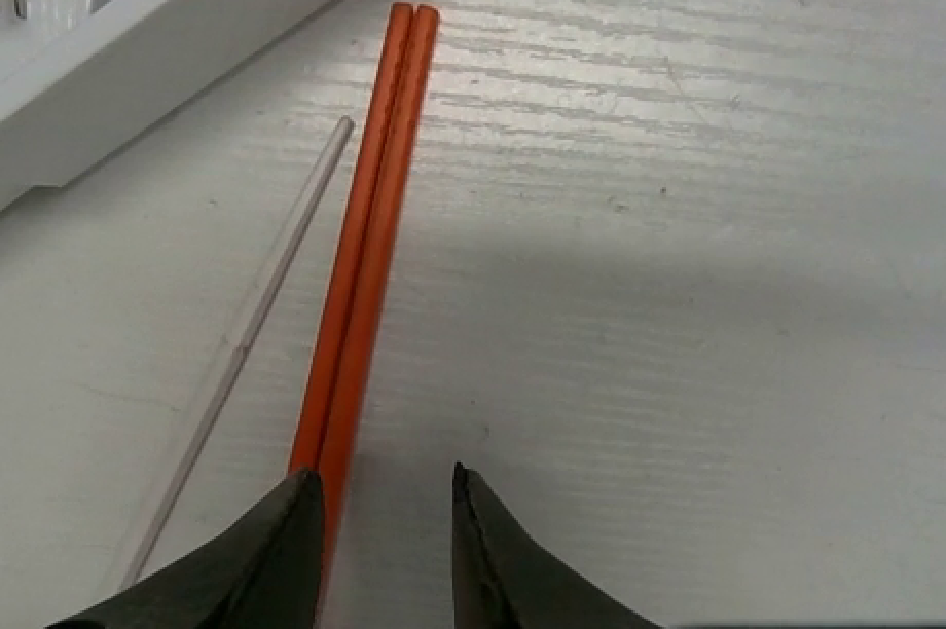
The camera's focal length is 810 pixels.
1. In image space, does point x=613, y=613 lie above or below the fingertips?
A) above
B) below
B)
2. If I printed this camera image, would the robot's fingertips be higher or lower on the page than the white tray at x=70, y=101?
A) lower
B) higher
A)
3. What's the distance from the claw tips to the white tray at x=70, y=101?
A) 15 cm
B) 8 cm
B)
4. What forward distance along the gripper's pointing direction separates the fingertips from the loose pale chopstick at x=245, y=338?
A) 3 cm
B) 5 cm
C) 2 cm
A)
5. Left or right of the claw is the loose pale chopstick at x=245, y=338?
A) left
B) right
A)
